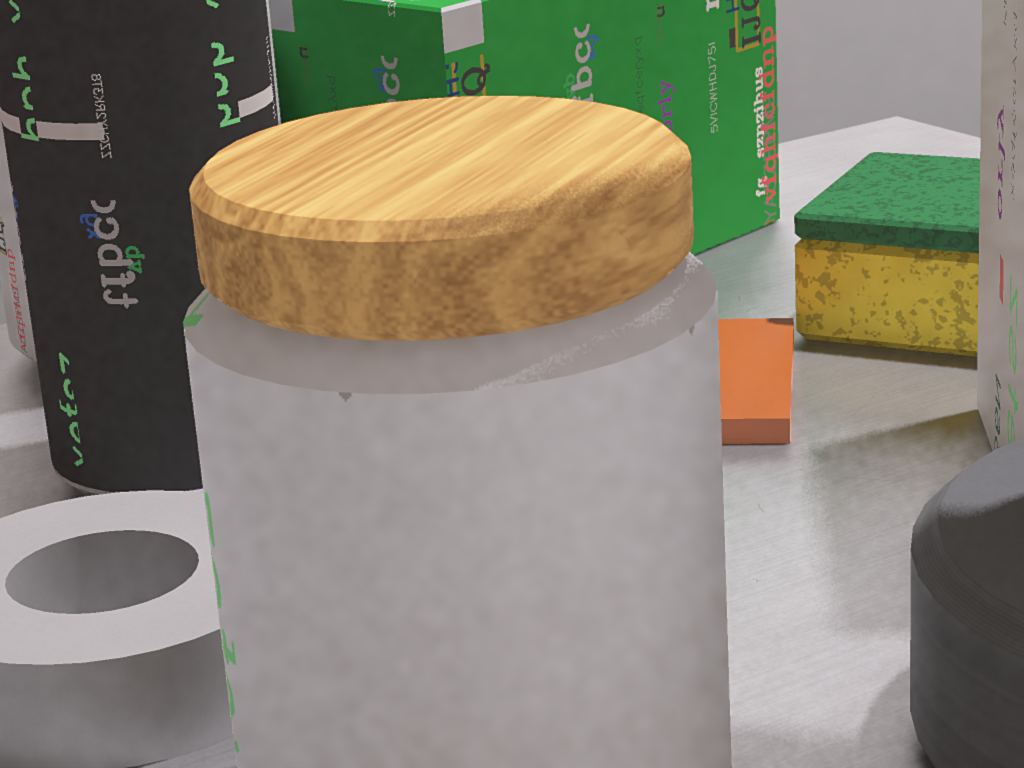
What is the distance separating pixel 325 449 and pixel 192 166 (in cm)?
15.8

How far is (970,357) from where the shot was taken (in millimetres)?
491

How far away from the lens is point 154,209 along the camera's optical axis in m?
0.414

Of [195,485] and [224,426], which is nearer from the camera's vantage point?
[224,426]

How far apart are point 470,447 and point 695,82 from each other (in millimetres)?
308

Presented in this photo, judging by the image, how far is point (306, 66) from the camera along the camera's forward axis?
52.3cm

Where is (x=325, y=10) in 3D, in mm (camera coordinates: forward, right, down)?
(513, -43, -86)

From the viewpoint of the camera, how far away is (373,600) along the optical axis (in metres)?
0.274

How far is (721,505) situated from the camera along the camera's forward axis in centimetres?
29.9

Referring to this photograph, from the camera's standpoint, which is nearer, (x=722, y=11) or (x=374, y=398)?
(x=374, y=398)

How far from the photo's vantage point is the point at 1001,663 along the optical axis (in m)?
0.300

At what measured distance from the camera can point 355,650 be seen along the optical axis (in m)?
0.277

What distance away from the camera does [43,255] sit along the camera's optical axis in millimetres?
424

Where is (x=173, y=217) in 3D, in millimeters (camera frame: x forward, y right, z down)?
(416, -63, -31)

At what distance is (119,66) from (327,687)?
0.163 m

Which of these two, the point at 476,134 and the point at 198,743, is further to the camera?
the point at 198,743

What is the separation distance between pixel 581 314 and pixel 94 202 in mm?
171
